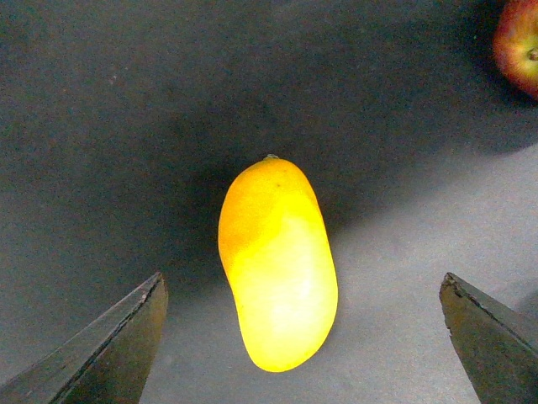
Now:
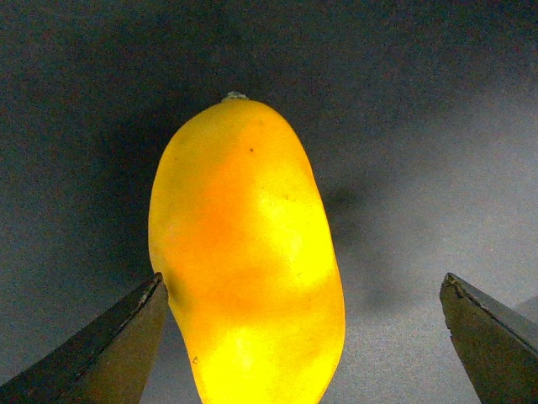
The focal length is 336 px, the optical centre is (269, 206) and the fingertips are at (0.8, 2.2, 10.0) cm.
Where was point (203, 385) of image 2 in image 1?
[245, 324]
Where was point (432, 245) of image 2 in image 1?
[402, 253]
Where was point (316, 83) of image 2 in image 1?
[326, 149]
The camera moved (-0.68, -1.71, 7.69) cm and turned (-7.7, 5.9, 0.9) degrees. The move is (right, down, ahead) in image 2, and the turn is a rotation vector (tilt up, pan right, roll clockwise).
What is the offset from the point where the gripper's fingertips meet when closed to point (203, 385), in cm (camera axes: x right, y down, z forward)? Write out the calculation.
Match in image 1: (245, 324)
Lens distortion: small
Without the rotation = (245, 324) rotated by (7.7, -5.9, -0.9) degrees = (213, 277)
Shift in y = 277 - 385 = -108 px
Pixels from centre = 277 - 206 = 71 px
Depth = (focal length · move down - pixels from centre · move ahead) / shift = (336 · (-1.71) - 71 · 7.69) / (-108) = (-574.56 - 545.99) / (-108) = -1120.55 / (-108) = 10.4 cm
Right of the camera = (x - centre x) · depth / focal length = (203 - 269) · 10.4 / 336 = -2.0 cm
Down from the camera = (y - centre y) · depth / focal length = (385 - 206) · 10.4 / 336 = 5.5 cm
From the fingertips = (right, down, depth) - fingertips = (-2.0, 5.5, 10.4) - (0.8, 2.2, 10.0) = (-2.8, 3.3, 0.4) cm
Is that point where the fingertips would close? no
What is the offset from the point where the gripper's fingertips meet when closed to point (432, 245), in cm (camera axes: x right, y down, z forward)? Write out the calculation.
Match in image 1: (402, 253)
Lens distortion: small
Without the rotation = (402, 253) rotated by (7.7, -5.9, -0.9) degrees = (363, 205)
Shift in x = 363 - 432 = -69 px
Pixels from centre = 363 - 269 = 94 px
Depth = (focal length · move right - pixels from centre · move ahead) / shift = (336 · (-0.68) - 94 · 7.69) / (-69) = (-228.48 - 722.86) / (-69) = -951.34 / (-69) = 13.8 cm
Right of the camera = (x - centre x) · depth / focal length = (432 - 269) · 13.8 / 336 = 6.7 cm
Down from the camera = (y - centre y) · depth / focal length = (245 - 206) · 13.8 / 336 = 1.6 cm
From the fingertips = (right, down, depth) - fingertips = (6.7, 1.6, 13.8) - (0.8, 2.2, 10.0) = (5.9, -0.6, 3.8) cm
Is that point where the fingertips would close? no
